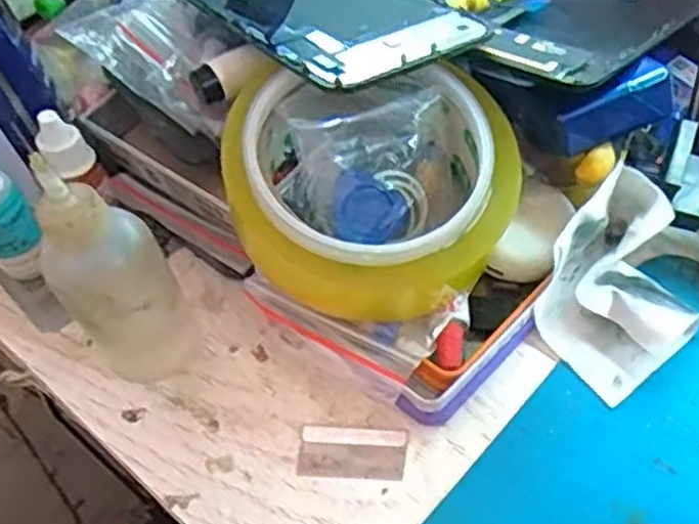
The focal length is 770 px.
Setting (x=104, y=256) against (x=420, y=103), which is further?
(x=420, y=103)

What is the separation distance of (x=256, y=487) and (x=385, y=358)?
0.064 m

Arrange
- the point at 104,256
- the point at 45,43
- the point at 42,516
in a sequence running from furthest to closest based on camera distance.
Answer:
the point at 42,516, the point at 45,43, the point at 104,256

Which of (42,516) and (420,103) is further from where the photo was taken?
(42,516)

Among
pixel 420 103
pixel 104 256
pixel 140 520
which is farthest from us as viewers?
pixel 140 520

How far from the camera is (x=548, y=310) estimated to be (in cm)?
29.4

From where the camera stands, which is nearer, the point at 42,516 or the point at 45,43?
the point at 45,43

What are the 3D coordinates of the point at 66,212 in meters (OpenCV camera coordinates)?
(-0.081, -0.014, 0.243)

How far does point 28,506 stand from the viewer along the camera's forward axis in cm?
84.1

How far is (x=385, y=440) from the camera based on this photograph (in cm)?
27.8

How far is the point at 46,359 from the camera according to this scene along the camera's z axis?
0.320 metres

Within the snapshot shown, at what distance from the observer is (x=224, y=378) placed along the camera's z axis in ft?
0.993

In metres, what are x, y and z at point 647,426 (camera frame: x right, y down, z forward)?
(0.109, 0.060, 0.266)

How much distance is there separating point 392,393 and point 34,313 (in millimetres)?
156

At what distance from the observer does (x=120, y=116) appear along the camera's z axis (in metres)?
0.347

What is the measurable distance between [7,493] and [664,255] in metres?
0.715

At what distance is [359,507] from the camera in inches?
10.41

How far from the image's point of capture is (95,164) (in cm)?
33.8

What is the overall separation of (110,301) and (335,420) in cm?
8.8

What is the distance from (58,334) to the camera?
32.3 centimetres

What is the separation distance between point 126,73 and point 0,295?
103 millimetres

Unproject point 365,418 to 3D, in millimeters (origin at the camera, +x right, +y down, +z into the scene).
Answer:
(7, 58, 284)

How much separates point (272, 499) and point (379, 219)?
10.5 centimetres
